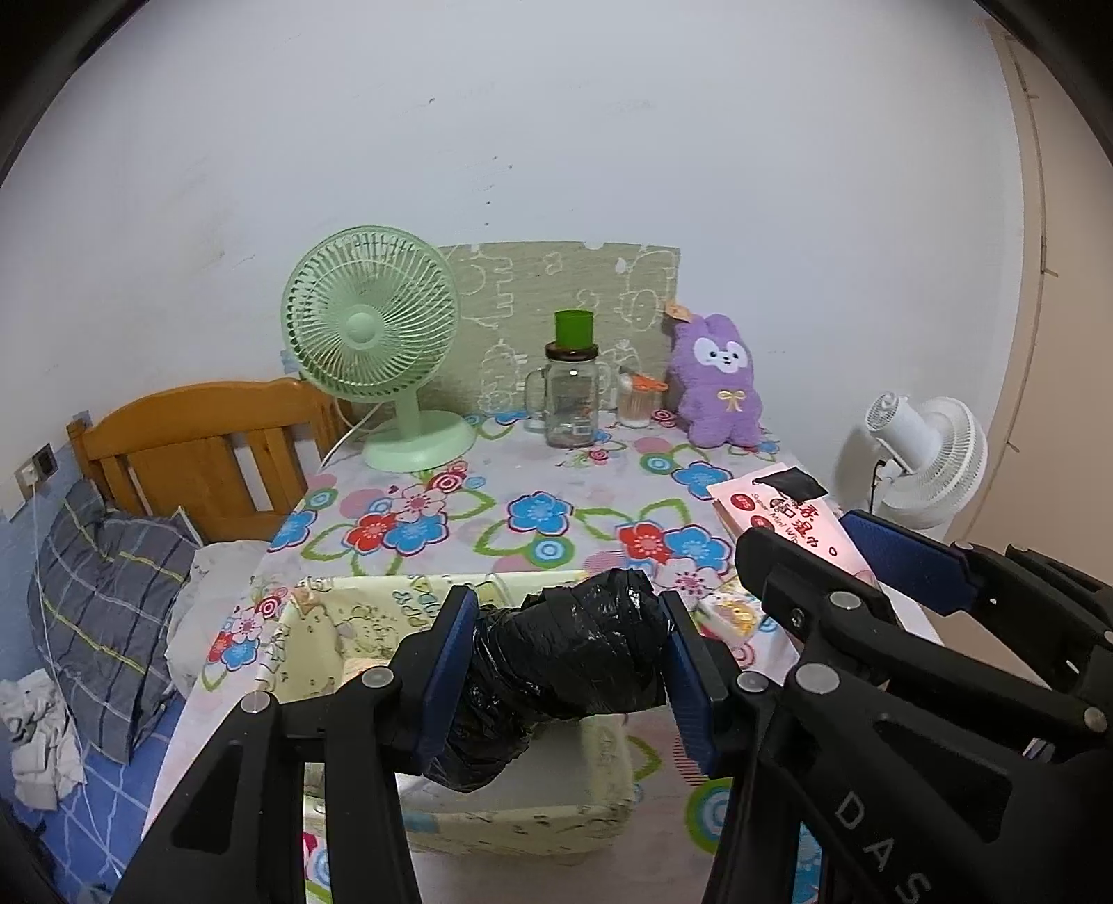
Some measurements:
Query: How much jaw opening does the small container at x=639, y=393 require in centimetres? Roughly is fine. Number only.
Result: 7
Query: Work out how far the small container at x=639, y=393 is from the camera's viewpoint. Give it in centimetres. Roughly is fine. Number only.
Result: 63
Query: what is distance between the green fan at x=369, y=306 and the purple plush rabbit at x=721, y=406
Give it in centimetres. Roughly is fine. Number only.
Result: 48
Query: What distance separates the small container at x=639, y=393 from the black plastic bag at x=577, y=651 in centimetres? Roughly is fine. Number only.
Result: 57
